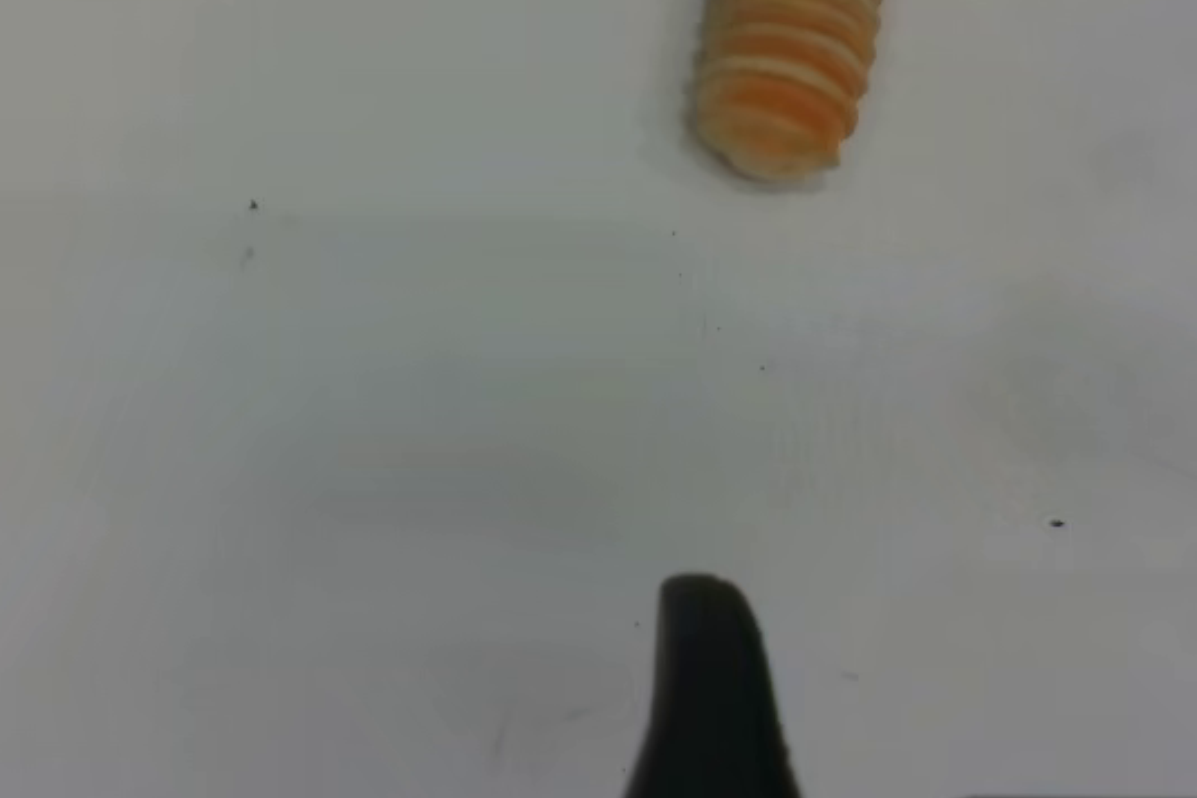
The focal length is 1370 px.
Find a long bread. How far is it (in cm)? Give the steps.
Position in the image: (794, 14)
Edge pixels: (706, 2), (876, 31)
Span in the image = √((876 - 706)² + (31 - 2)²) = 172 px
Actual span ≈ 6.4 cm
Depth = focal length × actual span / span in the image = 1370 × 6.4 / 172 = 51.0 cm
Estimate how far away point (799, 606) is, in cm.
43.8
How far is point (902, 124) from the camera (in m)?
0.53
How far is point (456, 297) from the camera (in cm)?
48.4
